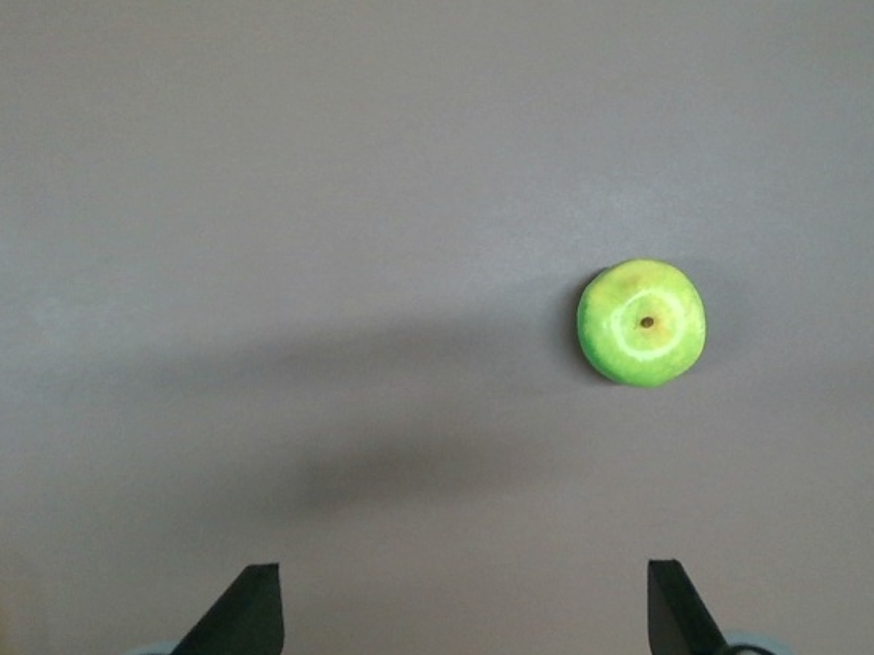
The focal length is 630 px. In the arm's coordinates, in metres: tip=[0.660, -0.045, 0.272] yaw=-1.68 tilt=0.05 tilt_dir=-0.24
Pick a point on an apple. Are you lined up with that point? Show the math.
Apple: at (639, 321)
Where the gripper would land: (484, 404)
Error right in the image ≈ 0.096 m
Error up in the image ≈ 0.059 m
Image right, in the arm's axes = (cos(yaw), sin(yaw)) = (cos(-1.68), sin(-1.68)) = (-0.109, -0.994)
Image up, in the arm's axes = (-sin(yaw), cos(yaw)) = (0.994, -0.109)
Move = error right × image right + error up × image up = 0.096 × (-0.109, -0.994) + 0.059 × (0.994, -0.109) = (0.048, -0.102) m
New position = tip + move = (0.660, -0.045) + (0.048, -0.102) = (0.708, -0.147) m
Length of the move = √(0.048² + (-0.102)²) = 0.113 m
Lined up (within 0.02 m)? 0.113 ≥ 0.02, so no
